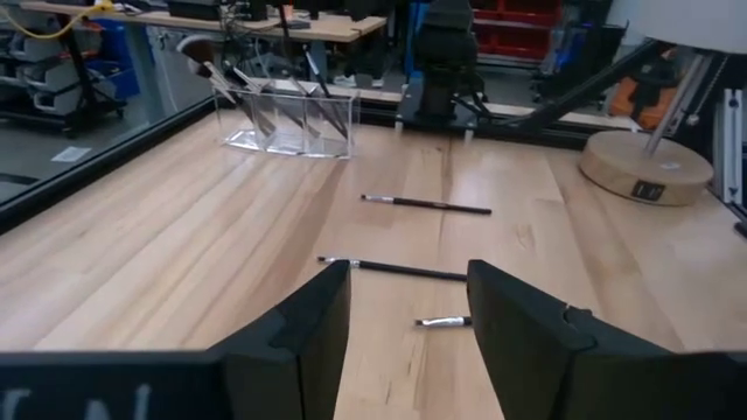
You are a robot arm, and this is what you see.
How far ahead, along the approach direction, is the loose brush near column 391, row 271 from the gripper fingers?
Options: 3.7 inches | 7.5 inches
7.5 inches
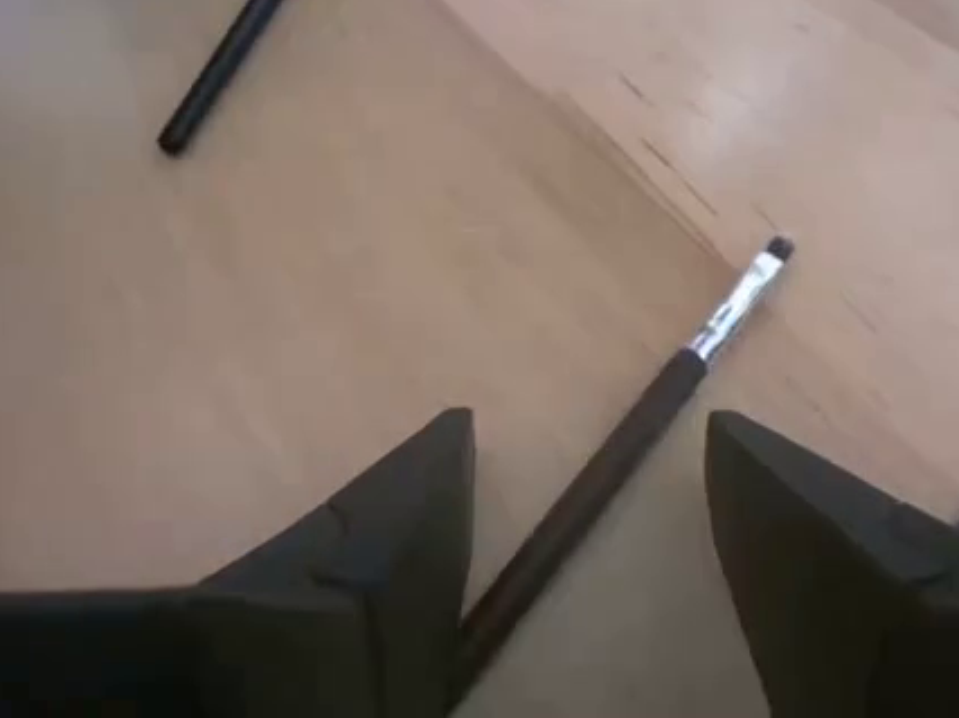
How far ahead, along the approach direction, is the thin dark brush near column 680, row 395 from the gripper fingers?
0.5 inches.
